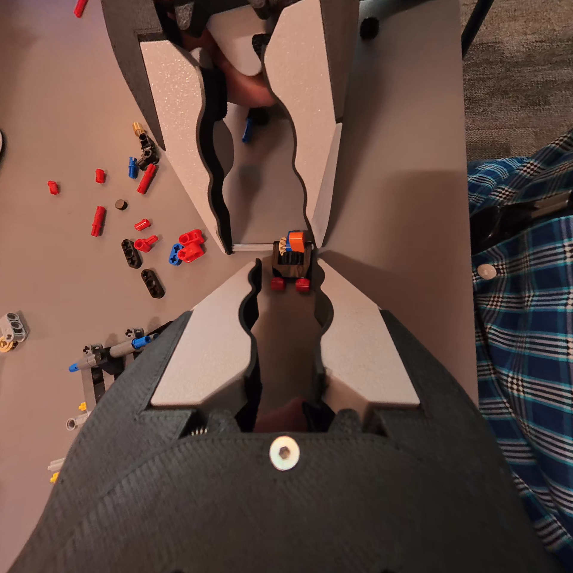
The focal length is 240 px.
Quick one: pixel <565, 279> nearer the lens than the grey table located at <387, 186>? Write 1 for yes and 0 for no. 1
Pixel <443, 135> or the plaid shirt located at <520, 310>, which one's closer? plaid shirt located at <520, 310>
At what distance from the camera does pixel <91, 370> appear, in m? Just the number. 0.152
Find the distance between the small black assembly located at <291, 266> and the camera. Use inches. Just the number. 5.8
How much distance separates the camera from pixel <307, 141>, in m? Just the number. 0.111
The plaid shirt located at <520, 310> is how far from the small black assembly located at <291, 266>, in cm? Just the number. 11.9
